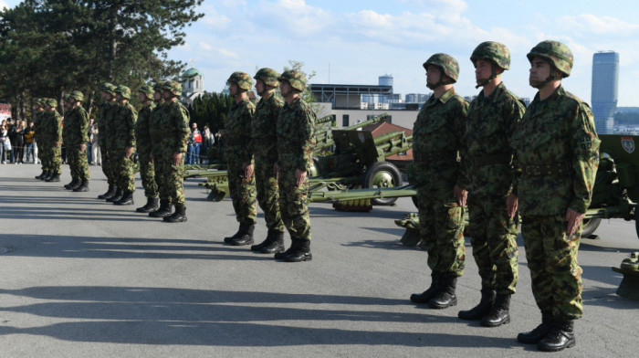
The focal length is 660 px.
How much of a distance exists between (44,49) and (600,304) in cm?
3850

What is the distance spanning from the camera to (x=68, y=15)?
3525 cm

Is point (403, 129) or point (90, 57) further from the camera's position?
point (90, 57)

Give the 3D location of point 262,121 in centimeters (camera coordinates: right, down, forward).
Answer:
(-66, -67, 763)

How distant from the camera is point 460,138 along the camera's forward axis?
212 inches

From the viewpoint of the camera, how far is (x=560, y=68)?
4414 mm

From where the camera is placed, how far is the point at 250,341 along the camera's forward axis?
4.61 meters

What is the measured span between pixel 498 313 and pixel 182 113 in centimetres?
638

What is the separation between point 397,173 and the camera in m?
13.3

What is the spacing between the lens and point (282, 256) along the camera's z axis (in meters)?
7.43

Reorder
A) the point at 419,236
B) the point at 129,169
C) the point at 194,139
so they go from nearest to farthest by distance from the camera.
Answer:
the point at 419,236, the point at 129,169, the point at 194,139

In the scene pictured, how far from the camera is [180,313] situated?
5.25 m

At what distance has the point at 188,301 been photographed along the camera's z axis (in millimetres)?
5609

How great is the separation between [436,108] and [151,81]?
1361 inches

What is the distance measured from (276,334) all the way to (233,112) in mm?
4191

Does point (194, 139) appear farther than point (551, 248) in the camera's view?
Yes

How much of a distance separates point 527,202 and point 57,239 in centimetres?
643

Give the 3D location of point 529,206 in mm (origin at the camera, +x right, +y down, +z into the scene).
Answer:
(1426, 190, 4496)

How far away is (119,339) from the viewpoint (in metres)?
4.59

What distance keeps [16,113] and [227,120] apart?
2133 inches

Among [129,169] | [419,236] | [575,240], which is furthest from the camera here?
[129,169]

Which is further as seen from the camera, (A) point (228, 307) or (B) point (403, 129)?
(B) point (403, 129)

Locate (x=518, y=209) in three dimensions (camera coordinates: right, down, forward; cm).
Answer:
(142, 22, 471)
